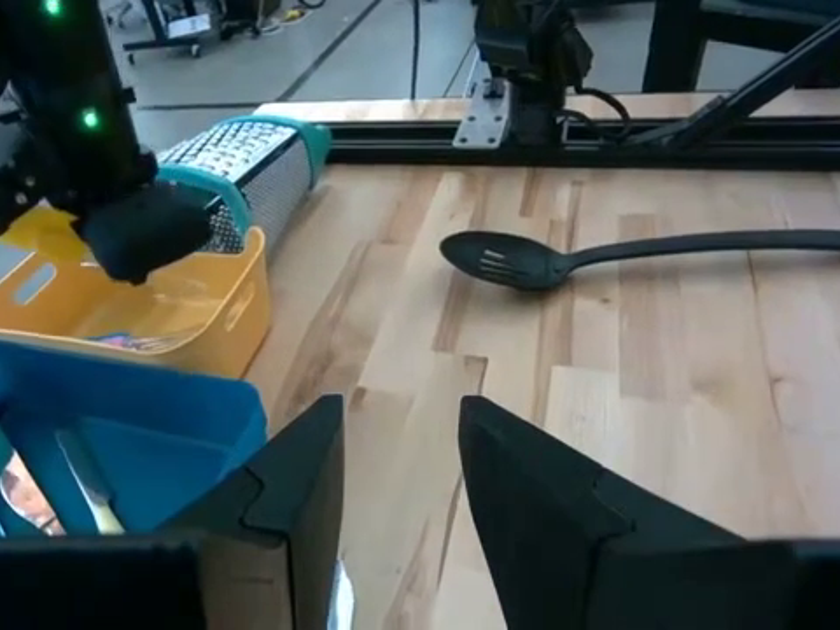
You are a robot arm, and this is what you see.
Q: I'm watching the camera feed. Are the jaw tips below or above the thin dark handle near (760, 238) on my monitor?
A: In the frame, the jaw tips are below the thin dark handle near (760, 238).
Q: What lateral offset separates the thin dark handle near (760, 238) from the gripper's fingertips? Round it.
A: Best guess: 12 inches to the right.
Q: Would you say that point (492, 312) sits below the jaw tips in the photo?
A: No.
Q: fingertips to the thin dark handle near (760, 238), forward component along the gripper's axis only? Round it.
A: 13 inches more.
